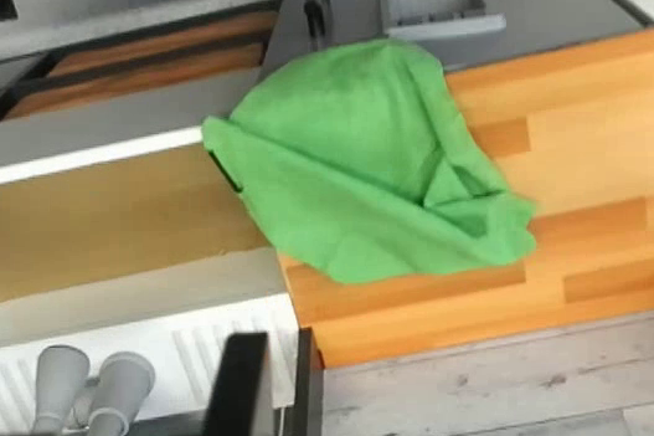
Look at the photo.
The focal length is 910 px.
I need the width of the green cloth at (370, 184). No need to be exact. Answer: 18 centimeters
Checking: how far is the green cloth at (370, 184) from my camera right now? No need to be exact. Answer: 69 centimeters
